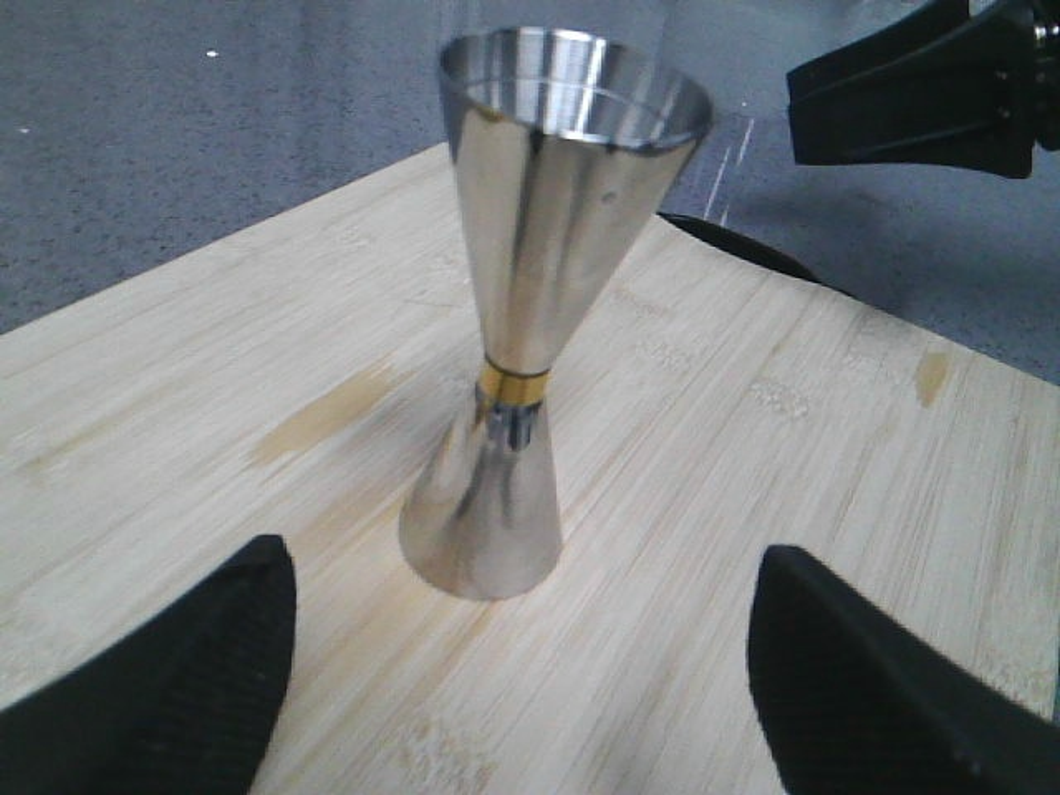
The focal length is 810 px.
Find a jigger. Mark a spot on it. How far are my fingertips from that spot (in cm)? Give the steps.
Where the fingertips would meet: at (528, 596), depth ≈ 11.6 cm
Jigger: at (530, 317), depth ≈ 14.9 cm
Forward = object depth - fingertip depth = 14.9 - 11.6 = 3.3 cm
Right of the fingertips ≈ 0.0 cm
Down from the fingertips ≈ -4.2 cm
Distance = √(forward² + right² + down²) = √(3.3² + 0.0² + (-4.2)²) = 5.3 cm
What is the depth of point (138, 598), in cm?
17.6
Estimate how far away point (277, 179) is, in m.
0.362
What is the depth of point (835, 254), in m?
0.399
